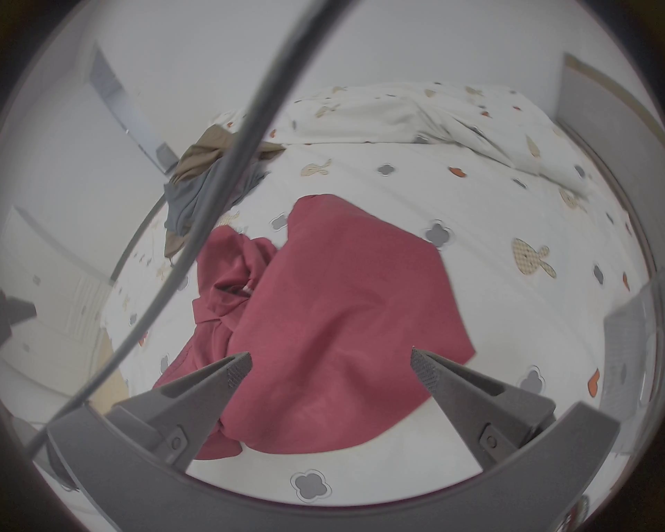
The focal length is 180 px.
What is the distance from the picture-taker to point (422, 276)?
17.5cm

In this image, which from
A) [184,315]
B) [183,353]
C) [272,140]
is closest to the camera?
[183,353]

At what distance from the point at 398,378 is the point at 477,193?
0.323m

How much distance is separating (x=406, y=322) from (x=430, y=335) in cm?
2.5

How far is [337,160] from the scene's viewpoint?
40.4 centimetres

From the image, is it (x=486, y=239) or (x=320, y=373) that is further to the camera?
(x=486, y=239)

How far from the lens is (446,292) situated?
0.165m

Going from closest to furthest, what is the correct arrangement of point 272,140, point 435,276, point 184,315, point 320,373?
point 320,373 → point 435,276 → point 184,315 → point 272,140

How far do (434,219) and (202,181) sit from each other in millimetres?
523

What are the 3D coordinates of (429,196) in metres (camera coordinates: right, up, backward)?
(0.166, 0.118, -0.273)

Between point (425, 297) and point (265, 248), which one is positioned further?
point (265, 248)

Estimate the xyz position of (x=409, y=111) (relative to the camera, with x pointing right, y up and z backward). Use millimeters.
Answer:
(188, 377, -332)

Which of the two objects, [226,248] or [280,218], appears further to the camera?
[280,218]

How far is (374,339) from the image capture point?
0.150m

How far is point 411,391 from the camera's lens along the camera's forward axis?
12.1 centimetres

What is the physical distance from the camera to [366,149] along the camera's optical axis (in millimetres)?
401

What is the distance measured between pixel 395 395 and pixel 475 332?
0.124m

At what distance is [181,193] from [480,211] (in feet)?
2.163

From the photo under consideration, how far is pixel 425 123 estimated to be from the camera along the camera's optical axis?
0.328 metres

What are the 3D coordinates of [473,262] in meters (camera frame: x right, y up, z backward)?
(0.190, 0.006, -0.202)

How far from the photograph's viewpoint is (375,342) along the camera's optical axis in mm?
148

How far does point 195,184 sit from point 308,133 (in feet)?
1.255

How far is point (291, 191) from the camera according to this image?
15.09 inches
